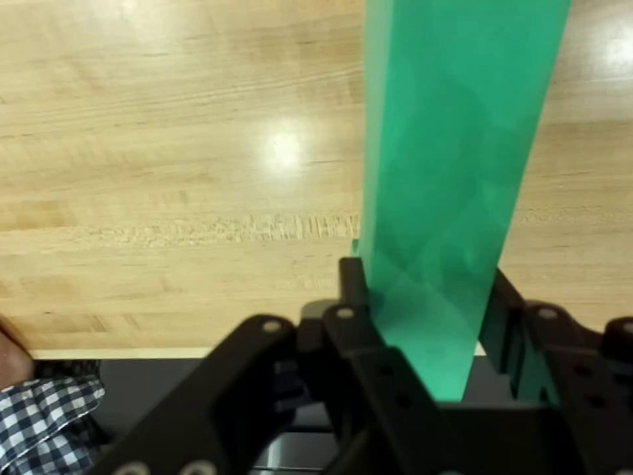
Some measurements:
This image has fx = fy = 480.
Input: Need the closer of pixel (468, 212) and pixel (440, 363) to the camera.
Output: pixel (468, 212)
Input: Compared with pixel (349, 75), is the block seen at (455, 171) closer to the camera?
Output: yes
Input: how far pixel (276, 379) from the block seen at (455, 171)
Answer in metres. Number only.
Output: 0.065
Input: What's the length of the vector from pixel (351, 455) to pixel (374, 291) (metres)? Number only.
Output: 0.060
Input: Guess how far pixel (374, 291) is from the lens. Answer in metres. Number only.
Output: 0.137
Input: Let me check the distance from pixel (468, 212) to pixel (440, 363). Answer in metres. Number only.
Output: 0.053
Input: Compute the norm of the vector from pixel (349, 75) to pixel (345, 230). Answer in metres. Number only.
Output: 0.116
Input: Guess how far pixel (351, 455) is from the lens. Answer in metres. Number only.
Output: 0.083
